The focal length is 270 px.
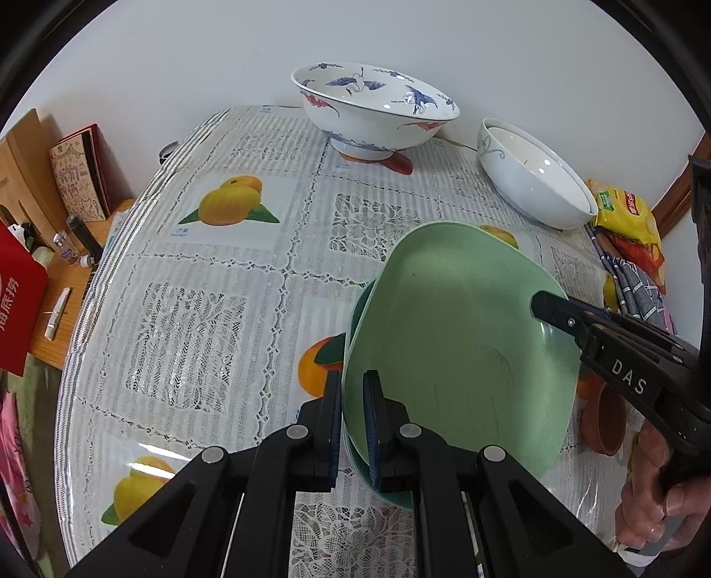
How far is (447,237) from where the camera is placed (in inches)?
6.04

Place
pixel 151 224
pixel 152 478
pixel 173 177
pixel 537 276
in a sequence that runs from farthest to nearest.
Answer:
pixel 173 177
pixel 151 224
pixel 537 276
pixel 152 478

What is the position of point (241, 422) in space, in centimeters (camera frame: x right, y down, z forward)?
(-6.2, 6.4, 13.6)

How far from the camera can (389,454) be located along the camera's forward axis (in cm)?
7.0

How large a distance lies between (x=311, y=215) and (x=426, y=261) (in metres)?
0.107

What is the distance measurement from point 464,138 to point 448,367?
0.378 metres

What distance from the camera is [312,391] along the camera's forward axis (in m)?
0.152

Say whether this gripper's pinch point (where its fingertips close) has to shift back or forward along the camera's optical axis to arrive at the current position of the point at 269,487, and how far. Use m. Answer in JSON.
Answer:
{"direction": "back", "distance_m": 0.078}

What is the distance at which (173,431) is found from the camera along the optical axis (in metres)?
0.124

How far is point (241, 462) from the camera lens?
0.066 metres

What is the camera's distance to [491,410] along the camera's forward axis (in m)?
0.133

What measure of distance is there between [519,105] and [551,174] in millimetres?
121

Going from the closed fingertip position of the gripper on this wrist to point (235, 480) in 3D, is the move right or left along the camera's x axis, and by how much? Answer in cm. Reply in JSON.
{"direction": "left", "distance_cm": 3.2}

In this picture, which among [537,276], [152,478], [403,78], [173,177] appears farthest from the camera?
[403,78]

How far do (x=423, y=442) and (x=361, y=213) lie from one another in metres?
0.194

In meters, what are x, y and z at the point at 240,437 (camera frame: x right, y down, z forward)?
(-0.062, 0.071, 0.132)

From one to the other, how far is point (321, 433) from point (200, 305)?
130 mm

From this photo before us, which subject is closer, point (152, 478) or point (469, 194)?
point (152, 478)

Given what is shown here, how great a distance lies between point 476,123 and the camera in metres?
0.314

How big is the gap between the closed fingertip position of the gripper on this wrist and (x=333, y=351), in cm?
3.7

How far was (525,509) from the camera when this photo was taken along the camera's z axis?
0.044 meters

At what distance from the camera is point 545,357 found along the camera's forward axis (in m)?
0.142

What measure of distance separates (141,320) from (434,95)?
37.2 centimetres

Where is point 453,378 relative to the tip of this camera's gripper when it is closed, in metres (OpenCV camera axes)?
(0.055, 0.002, 0.006)

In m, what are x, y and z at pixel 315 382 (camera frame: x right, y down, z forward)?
(-0.020, 0.042, 0.154)

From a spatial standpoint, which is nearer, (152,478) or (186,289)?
(152,478)

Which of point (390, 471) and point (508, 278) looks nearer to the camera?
point (390, 471)
